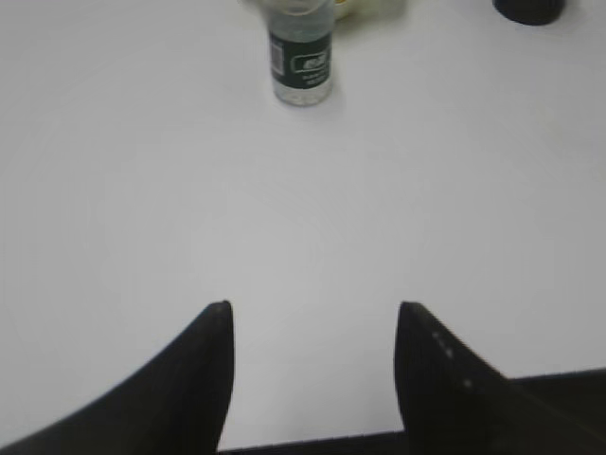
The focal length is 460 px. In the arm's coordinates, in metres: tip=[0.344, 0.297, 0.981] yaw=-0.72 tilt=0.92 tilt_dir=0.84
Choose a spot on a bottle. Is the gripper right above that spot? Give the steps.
Bottle: at (300, 57)
Spot straight below the gripper: (298, 440)
Offset right in the image ≈ -0.004 m
Offset up in the image ≈ 0.293 m
Image right, in the arm's axes = (cos(yaw), sin(yaw)) = (cos(-0.72), sin(-0.72)) = (0.752, -0.659)
Image up, in the arm's axes = (-sin(yaw), cos(yaw)) = (0.659, 0.752)
Move = offset right × image right + offset up × image up = -0.004 × (0.752, -0.659) + 0.293 × (0.659, 0.752) = (0.190, 0.223) m
Goal = tip + move = (0.344, 0.297) + (0.190, 0.223) = (0.534, 0.520) m
Distance to move = √(0.190² + 0.223²) = 0.293 m
Lined up (within 0.02 m)? 0.293 ≥ 0.02, so no
